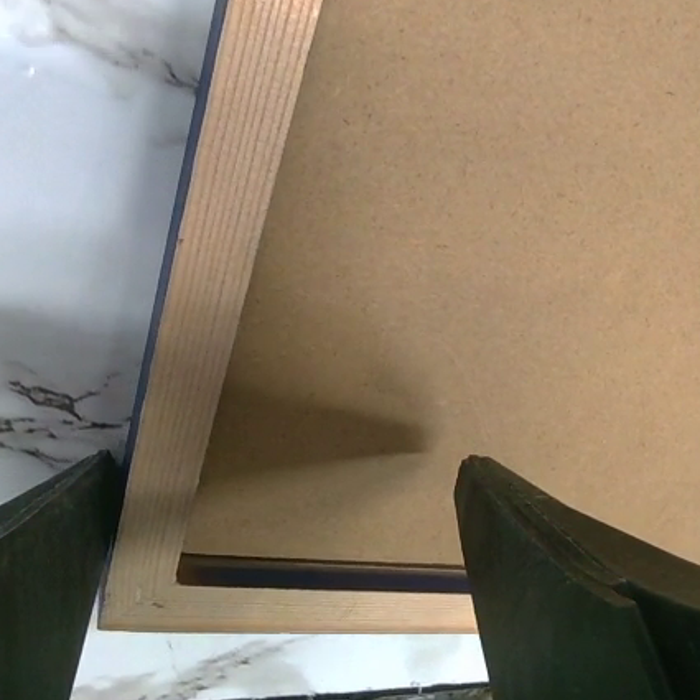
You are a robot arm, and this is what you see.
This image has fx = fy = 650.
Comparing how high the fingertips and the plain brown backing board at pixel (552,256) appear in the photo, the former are lower.
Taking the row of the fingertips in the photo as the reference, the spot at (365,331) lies above it.
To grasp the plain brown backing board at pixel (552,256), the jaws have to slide right.
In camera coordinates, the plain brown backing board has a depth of 15.7 cm.
